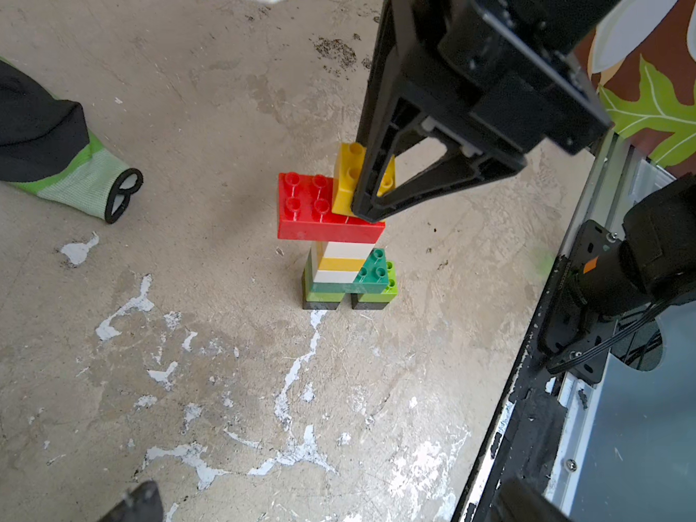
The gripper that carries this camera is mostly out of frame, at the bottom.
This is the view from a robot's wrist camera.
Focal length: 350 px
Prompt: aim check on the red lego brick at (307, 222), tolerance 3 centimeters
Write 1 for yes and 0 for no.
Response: 0

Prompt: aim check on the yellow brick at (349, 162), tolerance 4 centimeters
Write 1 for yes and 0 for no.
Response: 0

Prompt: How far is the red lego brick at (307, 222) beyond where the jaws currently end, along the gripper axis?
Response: Still 13.5 centimeters.

